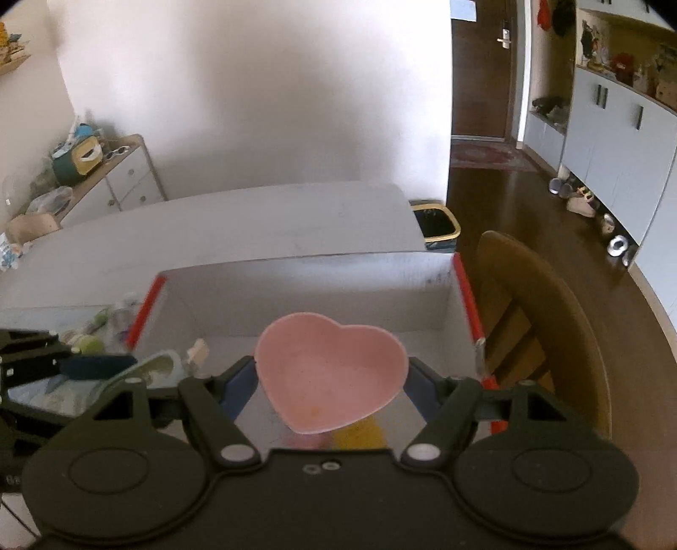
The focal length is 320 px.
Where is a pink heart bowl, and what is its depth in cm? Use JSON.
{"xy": [330, 372], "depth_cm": 14.0}
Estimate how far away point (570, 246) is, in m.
1.42
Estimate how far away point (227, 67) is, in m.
0.88
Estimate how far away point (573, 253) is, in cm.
138.2
